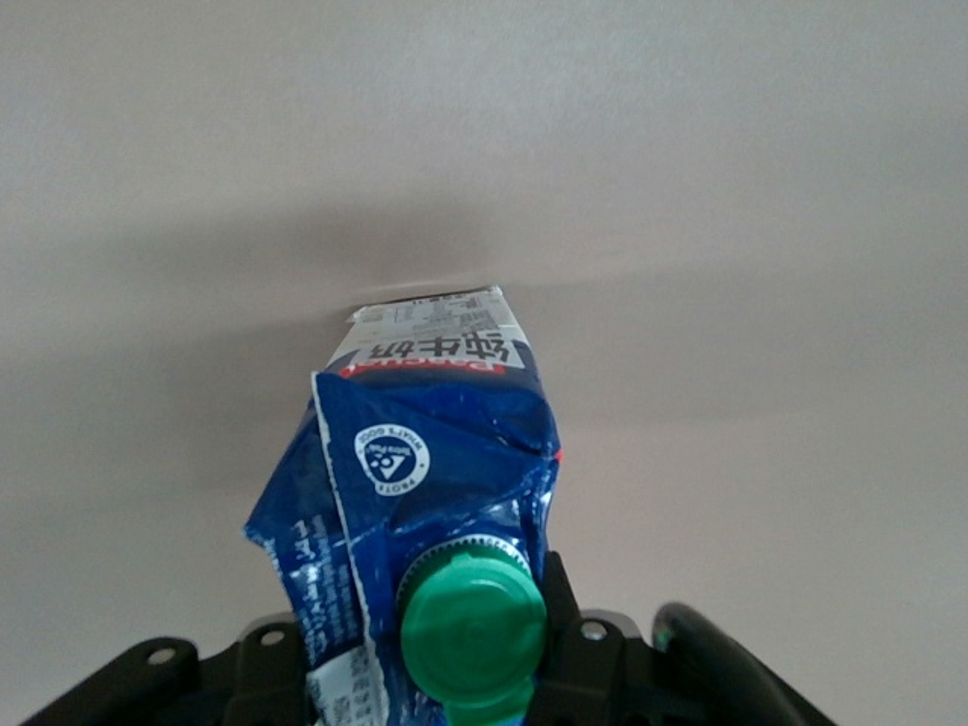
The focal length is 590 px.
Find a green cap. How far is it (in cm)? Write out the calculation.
Location: (472, 634)
Edge pixels: (401, 635), (545, 635)
Apparent span = 545 - 401 = 144 px
Actual span: about 2.8 cm
Depth = focal length * actual span / apparent span = 590 * 2.8 / 144 = 11.5 cm
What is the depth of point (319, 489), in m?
0.118
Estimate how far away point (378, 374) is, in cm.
14.8
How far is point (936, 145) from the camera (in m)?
0.302
